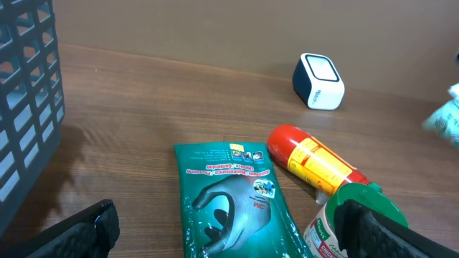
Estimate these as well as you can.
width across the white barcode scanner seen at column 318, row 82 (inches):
4.7
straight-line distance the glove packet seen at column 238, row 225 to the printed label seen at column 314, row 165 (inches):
4.9
